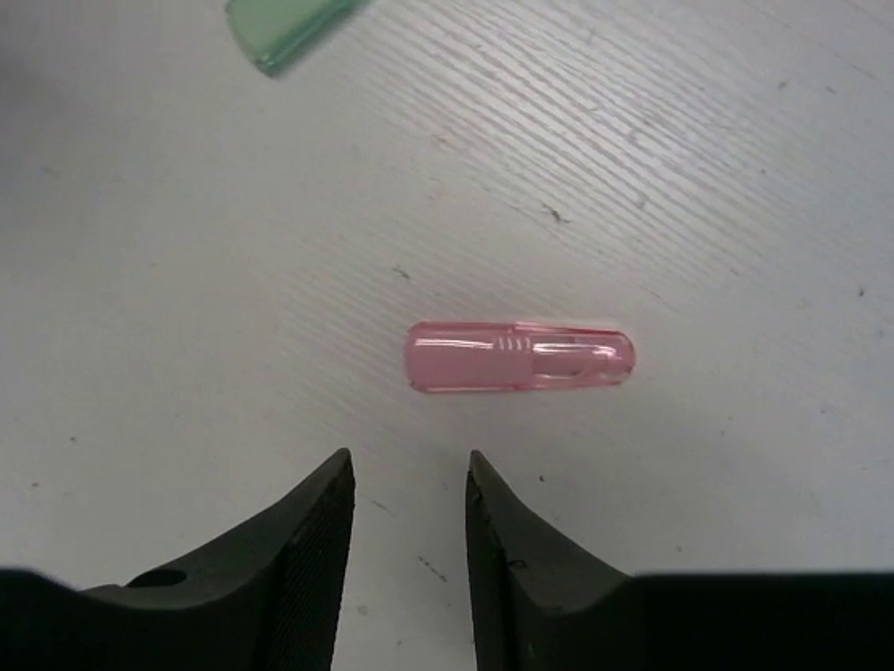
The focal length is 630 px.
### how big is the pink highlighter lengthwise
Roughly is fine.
9 centimeters

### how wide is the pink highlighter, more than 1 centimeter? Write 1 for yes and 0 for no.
1

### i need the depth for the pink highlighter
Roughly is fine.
24 centimeters

